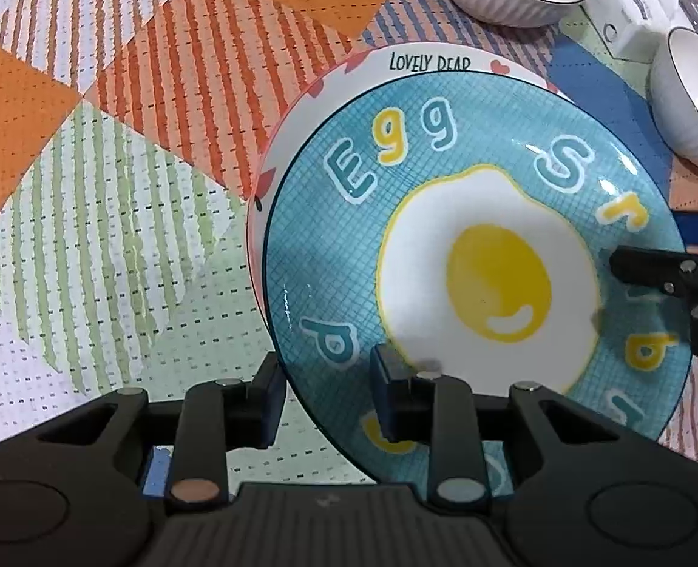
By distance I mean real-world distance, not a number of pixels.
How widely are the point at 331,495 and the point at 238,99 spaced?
0.220 m

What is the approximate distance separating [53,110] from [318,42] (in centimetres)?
16.5

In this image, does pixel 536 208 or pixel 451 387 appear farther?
pixel 536 208

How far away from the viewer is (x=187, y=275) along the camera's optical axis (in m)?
0.207

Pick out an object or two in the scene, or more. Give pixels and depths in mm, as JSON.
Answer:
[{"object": "checked cloth", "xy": [77, 134], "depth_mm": 207}]

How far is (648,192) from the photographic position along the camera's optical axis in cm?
17.9

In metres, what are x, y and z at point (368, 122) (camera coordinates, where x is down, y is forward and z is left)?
(-0.060, 0.161, -0.008)

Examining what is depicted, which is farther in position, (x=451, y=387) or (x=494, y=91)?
(x=494, y=91)

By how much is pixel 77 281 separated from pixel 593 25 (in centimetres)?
41.1

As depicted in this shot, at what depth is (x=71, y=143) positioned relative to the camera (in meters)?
0.206

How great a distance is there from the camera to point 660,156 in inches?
10.81

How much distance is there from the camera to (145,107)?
0.218 meters

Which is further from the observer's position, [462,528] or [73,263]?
[73,263]

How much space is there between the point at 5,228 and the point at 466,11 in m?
0.319

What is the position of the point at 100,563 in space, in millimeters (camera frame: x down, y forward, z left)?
(36, 43, 31)

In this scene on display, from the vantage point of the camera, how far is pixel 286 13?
0.246 m

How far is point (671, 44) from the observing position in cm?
23.7

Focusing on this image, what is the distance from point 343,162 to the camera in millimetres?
160
